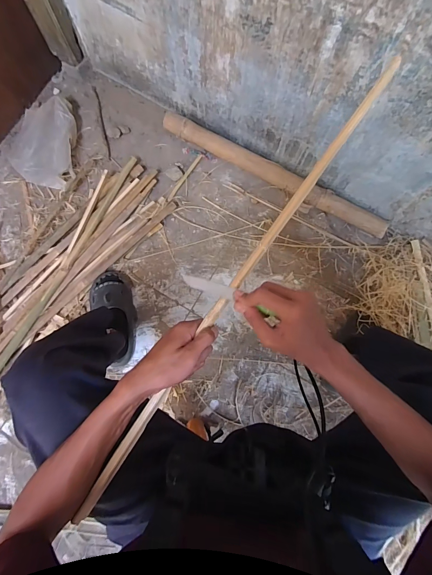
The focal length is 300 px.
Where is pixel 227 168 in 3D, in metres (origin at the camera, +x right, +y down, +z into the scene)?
(0.043, -0.441, 1.113)

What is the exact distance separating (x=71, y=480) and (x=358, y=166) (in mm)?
1021

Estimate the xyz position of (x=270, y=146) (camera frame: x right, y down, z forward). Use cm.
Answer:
(18.8, -48.4, 103.6)

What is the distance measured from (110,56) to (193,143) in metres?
0.422

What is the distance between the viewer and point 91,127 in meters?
1.144

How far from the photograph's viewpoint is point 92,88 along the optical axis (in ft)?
3.876

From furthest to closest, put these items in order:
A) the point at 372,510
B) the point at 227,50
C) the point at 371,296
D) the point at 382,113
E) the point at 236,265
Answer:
1. the point at 236,265
2. the point at 371,296
3. the point at 227,50
4. the point at 382,113
5. the point at 372,510

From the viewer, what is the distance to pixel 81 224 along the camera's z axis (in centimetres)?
101.0

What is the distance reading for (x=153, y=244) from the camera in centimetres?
104.2

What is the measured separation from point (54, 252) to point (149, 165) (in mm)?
452

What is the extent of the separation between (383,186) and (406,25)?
43.5 centimetres

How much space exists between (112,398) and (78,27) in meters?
1.260

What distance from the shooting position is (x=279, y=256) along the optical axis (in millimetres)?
1046

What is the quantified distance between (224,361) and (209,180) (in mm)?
639

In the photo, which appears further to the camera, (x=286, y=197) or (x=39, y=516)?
(x=286, y=197)

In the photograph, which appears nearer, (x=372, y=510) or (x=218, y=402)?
(x=372, y=510)

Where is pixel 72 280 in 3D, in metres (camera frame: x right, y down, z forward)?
(-0.462, -0.022, 0.975)

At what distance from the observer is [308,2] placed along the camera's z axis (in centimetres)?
60.7

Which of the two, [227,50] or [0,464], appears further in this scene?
[0,464]

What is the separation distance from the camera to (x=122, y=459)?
0.437 m

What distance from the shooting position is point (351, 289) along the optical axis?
3.304ft

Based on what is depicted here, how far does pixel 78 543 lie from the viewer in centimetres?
89.3

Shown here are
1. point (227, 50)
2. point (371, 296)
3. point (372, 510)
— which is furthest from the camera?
point (371, 296)
